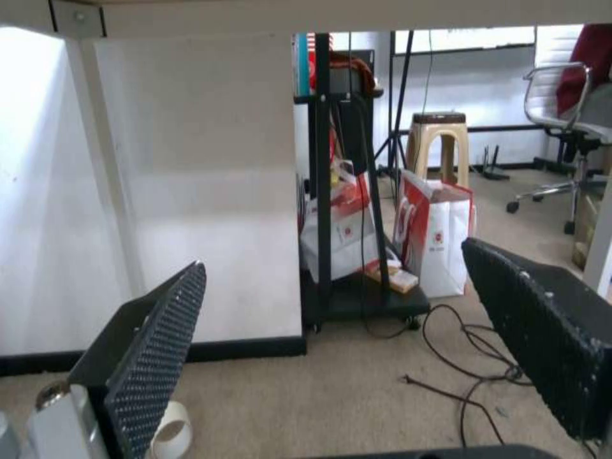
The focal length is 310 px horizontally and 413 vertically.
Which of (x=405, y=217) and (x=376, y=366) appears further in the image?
(x=405, y=217)

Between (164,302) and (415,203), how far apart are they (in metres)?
1.18

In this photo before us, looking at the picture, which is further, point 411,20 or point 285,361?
point 285,361

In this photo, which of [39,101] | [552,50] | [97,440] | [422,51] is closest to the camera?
[97,440]

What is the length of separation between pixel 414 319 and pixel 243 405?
58.8cm

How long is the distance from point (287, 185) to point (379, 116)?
86.63 inches

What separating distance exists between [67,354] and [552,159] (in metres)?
3.68

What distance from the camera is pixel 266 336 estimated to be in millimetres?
925

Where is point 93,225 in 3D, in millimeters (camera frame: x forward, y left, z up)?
(818, 564, 18)

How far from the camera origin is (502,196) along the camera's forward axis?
2.28 meters

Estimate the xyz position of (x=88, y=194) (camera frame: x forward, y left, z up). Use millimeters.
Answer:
(796, 563, 80)

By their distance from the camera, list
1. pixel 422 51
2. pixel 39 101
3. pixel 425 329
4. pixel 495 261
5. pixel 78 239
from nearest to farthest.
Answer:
pixel 495 261 → pixel 39 101 → pixel 78 239 → pixel 425 329 → pixel 422 51

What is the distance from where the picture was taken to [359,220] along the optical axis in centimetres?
101.3

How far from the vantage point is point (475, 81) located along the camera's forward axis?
2772 millimetres

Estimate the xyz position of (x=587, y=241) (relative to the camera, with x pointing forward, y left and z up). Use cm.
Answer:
(132.1, -121.3, -2.2)

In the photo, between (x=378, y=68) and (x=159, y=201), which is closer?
(x=159, y=201)

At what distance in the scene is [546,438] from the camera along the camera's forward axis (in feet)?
2.25

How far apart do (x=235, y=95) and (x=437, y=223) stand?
2.447 ft

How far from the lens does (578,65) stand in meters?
1.54

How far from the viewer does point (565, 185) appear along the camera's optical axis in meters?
1.88

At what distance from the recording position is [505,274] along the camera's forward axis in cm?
9.5

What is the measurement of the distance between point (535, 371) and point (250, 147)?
0.76 m

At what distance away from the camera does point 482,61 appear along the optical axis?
8.935 feet
